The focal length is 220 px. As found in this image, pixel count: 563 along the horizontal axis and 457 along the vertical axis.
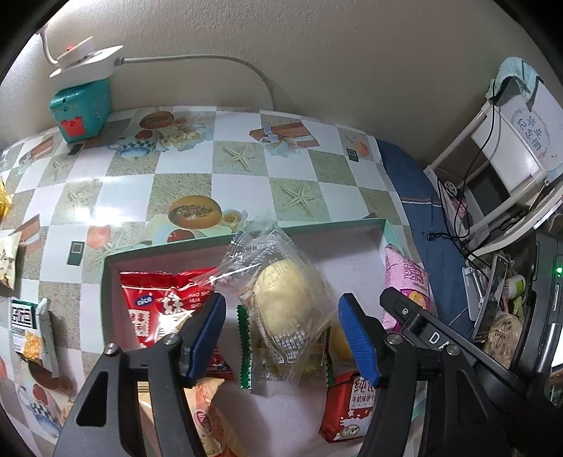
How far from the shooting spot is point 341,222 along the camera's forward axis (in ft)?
0.688

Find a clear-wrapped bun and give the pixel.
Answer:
(285, 309)

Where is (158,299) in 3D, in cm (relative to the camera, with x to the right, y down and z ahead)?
(-7.8, 3.7, 12.0)

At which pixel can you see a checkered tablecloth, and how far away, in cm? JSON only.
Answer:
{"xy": [183, 169], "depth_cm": 21.6}

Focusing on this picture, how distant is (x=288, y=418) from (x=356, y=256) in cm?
18.3

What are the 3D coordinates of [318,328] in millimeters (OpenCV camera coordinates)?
(25, 57, 133)

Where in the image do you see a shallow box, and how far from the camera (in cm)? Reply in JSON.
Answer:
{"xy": [199, 254], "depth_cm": 16.7}

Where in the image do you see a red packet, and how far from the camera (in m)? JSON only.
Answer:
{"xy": [158, 309], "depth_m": 0.116}

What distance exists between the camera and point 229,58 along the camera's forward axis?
0.709 feet

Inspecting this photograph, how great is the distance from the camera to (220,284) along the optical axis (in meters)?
0.134

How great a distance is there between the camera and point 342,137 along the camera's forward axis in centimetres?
32.4

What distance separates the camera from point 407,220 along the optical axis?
301 millimetres

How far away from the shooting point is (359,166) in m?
0.316

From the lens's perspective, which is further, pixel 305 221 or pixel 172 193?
pixel 305 221

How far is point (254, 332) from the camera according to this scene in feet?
0.506

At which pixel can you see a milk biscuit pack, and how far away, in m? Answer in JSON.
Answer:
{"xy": [348, 404], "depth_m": 0.133}

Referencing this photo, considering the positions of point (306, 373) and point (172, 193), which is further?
point (172, 193)

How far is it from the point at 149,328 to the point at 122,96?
0.337 metres

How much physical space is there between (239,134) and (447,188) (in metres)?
0.542

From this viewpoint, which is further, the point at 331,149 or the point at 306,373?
the point at 331,149

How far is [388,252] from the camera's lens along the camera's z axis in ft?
0.672

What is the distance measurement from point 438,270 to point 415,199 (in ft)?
0.460
